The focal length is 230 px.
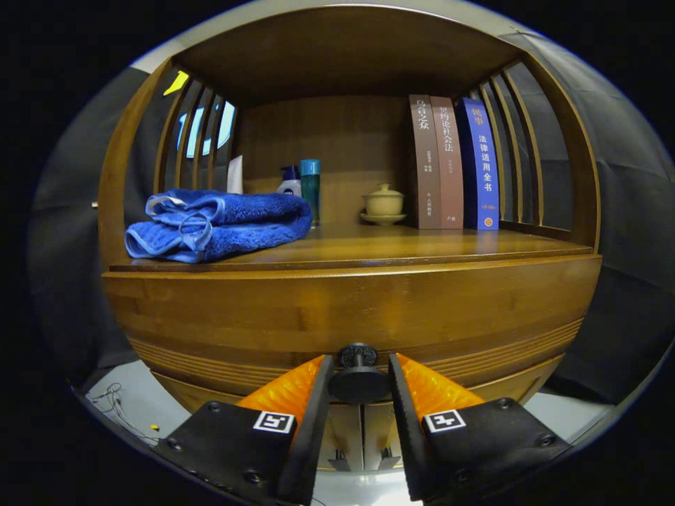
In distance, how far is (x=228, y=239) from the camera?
6.49 inches

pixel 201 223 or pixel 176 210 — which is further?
pixel 176 210

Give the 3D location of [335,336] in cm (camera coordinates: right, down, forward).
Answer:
(-0.2, 6.2, 14.0)

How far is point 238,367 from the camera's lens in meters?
0.148

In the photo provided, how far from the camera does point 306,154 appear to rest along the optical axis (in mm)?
463

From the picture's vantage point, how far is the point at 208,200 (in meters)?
0.184

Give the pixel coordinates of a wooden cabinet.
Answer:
[118, 176]

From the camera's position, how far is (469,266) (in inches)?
5.28

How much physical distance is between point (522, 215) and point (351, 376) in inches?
14.32

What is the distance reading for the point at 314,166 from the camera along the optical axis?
386 millimetres

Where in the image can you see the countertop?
(413, 246)

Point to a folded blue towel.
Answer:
[216, 225]

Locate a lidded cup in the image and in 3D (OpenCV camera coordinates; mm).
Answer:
(384, 202), at (80, -101, 387)

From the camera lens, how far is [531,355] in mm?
140

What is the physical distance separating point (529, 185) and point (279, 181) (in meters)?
0.482

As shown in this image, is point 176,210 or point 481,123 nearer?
point 176,210

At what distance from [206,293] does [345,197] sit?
1.301 feet

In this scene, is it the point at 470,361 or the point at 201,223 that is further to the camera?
the point at 201,223

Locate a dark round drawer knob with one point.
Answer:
(358,357)

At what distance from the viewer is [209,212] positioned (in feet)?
0.604

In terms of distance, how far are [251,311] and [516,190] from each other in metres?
0.397

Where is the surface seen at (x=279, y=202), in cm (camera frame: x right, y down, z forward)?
(-6.5, -6.4, 24.4)
